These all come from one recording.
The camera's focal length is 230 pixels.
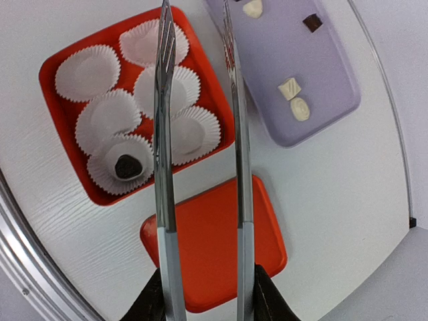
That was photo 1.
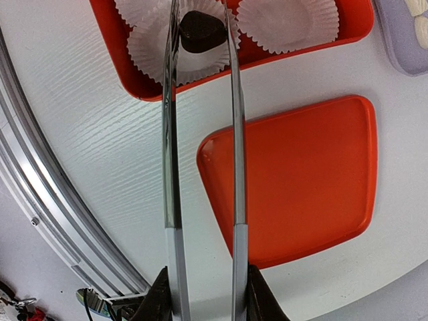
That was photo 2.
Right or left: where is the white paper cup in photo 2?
Right.
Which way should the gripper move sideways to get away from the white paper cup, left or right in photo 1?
Right.
